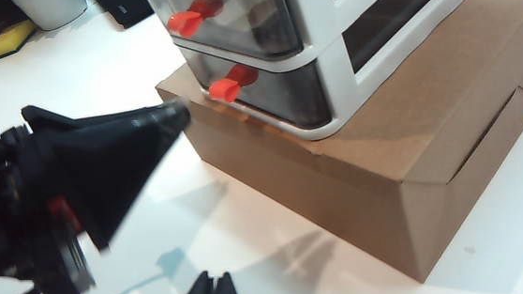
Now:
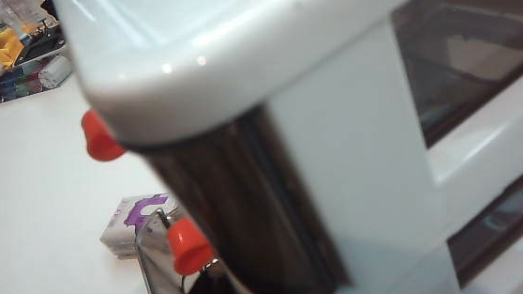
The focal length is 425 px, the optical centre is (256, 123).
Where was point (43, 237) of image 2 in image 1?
hidden
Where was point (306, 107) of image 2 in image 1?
out of view
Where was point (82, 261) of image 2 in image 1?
hidden
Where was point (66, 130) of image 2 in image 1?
[1, 108]
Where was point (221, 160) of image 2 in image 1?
out of view
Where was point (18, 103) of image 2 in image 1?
out of view
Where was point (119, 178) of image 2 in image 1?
hidden
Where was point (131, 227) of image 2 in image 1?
hidden
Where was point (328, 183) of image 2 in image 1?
out of view
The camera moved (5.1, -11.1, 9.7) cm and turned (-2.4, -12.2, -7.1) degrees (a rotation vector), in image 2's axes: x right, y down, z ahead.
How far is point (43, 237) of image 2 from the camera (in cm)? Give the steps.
Same point in image 1: hidden, so can't triangulate
Depth by eye ≈ 48.7 cm
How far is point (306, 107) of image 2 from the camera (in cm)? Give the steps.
Same point in image 1: out of view, so can't triangulate
Depth by eye ≈ 6.1 cm
